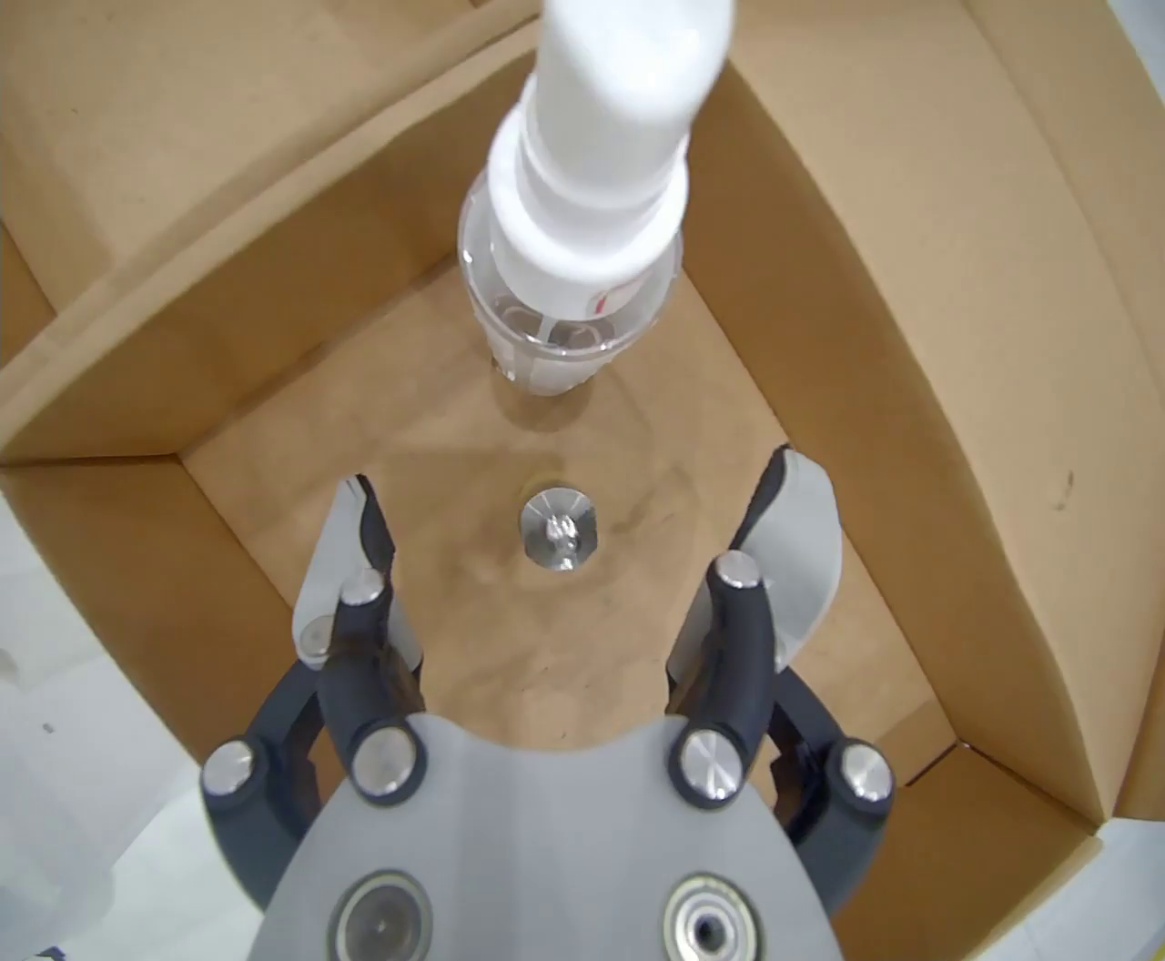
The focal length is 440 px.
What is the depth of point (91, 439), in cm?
12.0
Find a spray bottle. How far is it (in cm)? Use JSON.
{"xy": [568, 235], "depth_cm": 5.2}
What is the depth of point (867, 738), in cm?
19.2
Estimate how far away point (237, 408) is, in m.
0.16
